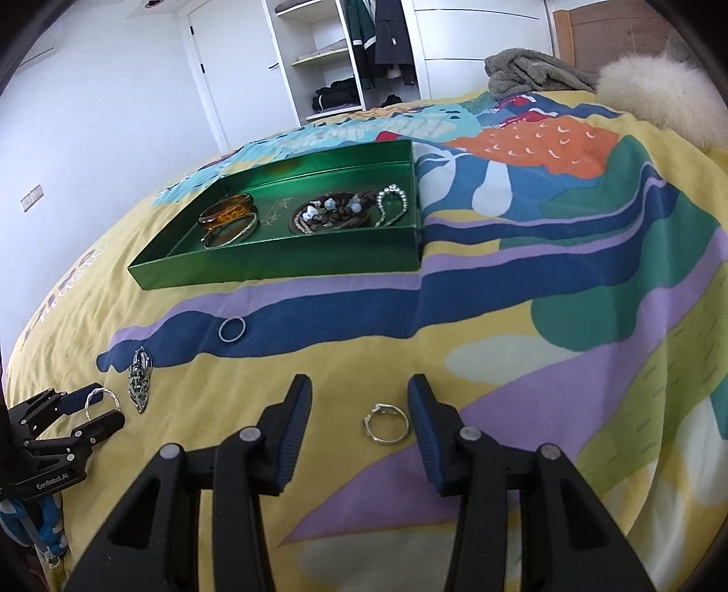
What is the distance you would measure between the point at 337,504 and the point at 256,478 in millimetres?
43

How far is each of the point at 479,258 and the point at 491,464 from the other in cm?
12.6

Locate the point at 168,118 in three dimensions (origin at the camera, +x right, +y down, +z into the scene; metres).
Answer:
(-1.553, -1.517, 1.461)

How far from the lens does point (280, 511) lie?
0.292 ft

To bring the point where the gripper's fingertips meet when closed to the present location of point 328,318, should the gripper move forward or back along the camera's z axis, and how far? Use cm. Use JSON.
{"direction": "forward", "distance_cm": 3.3}

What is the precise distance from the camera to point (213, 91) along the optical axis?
5.407 feet

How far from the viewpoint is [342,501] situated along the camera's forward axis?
0.292 ft

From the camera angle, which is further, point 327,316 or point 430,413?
point 327,316

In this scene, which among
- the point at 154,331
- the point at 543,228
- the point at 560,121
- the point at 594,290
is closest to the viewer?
the point at 594,290

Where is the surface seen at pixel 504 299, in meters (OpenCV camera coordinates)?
(0.076, -0.004, 0.134)

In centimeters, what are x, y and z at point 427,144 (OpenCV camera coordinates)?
(8.4, -20.3, 30.1)

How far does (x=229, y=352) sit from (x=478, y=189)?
0.23 m

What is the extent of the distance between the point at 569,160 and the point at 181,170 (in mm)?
2496

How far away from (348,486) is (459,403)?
0.06 metres

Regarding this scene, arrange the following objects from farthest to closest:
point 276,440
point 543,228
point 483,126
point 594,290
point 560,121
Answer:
point 483,126 > point 560,121 > point 543,228 > point 594,290 > point 276,440

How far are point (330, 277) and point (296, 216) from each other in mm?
89

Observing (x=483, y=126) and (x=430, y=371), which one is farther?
(x=483, y=126)

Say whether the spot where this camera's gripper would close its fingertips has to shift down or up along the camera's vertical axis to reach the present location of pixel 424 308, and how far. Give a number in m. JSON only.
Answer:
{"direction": "up", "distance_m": 0.035}

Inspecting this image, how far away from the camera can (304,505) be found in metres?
0.09

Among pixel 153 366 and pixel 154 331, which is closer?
pixel 153 366

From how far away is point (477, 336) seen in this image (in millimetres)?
126

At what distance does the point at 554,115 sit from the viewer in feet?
0.87

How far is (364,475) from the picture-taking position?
0.316ft

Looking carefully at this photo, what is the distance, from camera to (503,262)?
0.491 feet

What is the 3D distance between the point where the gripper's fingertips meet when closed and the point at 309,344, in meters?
0.04

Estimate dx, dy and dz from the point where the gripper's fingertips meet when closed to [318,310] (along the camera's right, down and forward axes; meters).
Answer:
(-0.027, -0.034, 0.039)

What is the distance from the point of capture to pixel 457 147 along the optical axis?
0.31 meters
